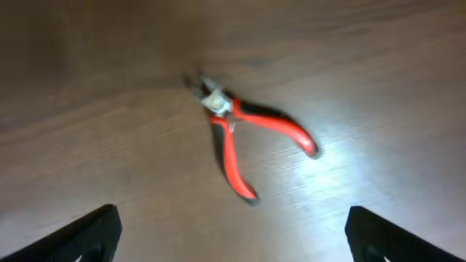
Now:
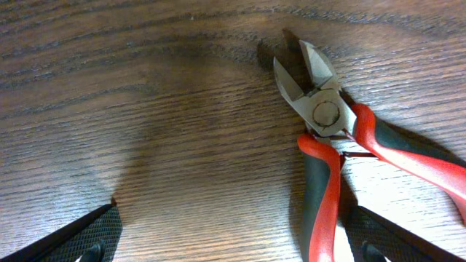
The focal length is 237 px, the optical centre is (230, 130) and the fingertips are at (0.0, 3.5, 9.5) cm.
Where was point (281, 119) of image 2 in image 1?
[199, 110]
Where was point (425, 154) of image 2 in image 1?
[267, 114]
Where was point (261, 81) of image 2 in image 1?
[187, 93]
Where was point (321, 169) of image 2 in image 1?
[221, 128]
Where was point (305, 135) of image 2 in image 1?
[211, 115]
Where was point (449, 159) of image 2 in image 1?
[280, 116]
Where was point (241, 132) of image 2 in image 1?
[183, 118]
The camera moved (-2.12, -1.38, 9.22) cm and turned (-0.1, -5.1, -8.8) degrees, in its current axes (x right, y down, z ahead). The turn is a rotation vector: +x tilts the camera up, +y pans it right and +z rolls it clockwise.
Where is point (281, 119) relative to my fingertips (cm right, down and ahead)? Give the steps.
Same point in image 1: (199, 110)
Lens distortion: small
With the camera's turn undone = (199, 110) rotated by (0.1, 5.1, 8.8) degrees = (224, 107)
Shift in x = 224 - 281 = -57 px
Pixels from centre = 224 - 230 = -6 px
Depth = (focal length * move right - pixels from centre * move ahead) / shift = (237 * (-2.12) - (-6) * 9.22) / (-57) = (-502.44 - (-55.32)) / (-57) = -447.12 / (-57) = 7.8 cm
Right of the camera = (x - centre x) * depth / focal length = (281 - 230) * 7.8 / 237 = 1.7 cm
Down from the camera = (y - centre y) * depth / focal length = (119 - 130) * 7.8 / 237 = -0.4 cm
From the fingertips = (right, down, depth) - fingertips = (1.7, -0.4, 7.8) - (0.0, 3.5, 9.5) = (1.7, -3.9, -1.7) cm
Between the fingers? no
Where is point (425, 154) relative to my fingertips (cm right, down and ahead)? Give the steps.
Same point in image 1: (267, 114)
Lens distortion: small
With the camera's turn undone = (267, 114) rotated by (0.1, 5.1, 8.8) degrees = (291, 121)
Shift in x = 291 - 425 = -134 px
Pixels from centre = 291 - 230 = 61 px
Depth = (focal length * move right - pixels from centre * move ahead) / shift = (237 * (-2.12) - 61 * 9.22) / (-134) = (-502.44 - 562.42) / (-134) = -1064.86 / (-134) = 7.9 cm
Right of the camera = (x - centre x) * depth / focal length = (425 - 230) * 7.9 / 237 = 6.5 cm
Down from the camera = (y - centre y) * depth / focal length = (154 - 130) * 7.9 / 237 = 0.8 cm
From the fingertips = (right, down, depth) - fingertips = (6.5, 0.8, 7.9) - (0.0, 3.5, 9.5) = (6.5, -2.7, -1.6) cm
Between the fingers? no
